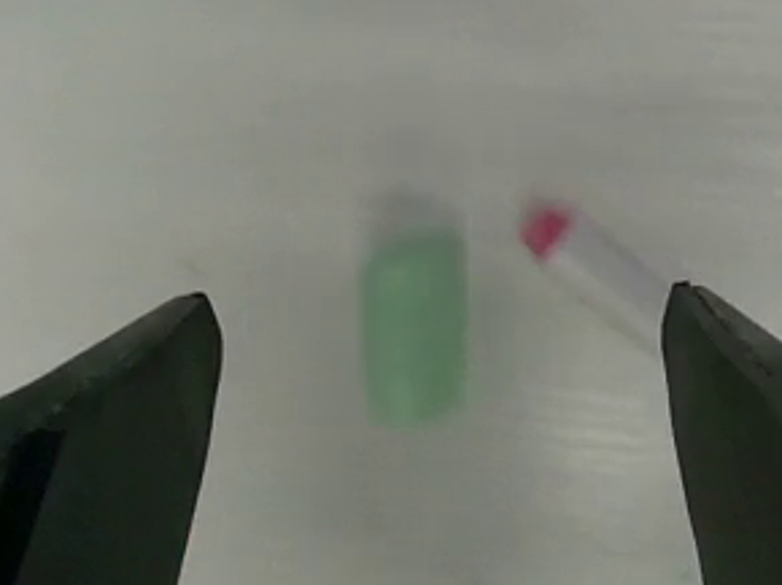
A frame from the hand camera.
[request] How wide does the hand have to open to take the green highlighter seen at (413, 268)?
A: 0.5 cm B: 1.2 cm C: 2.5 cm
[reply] C
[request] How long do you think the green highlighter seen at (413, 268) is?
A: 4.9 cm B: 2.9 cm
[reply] A
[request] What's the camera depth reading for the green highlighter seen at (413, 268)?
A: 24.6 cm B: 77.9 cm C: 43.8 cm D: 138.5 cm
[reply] A
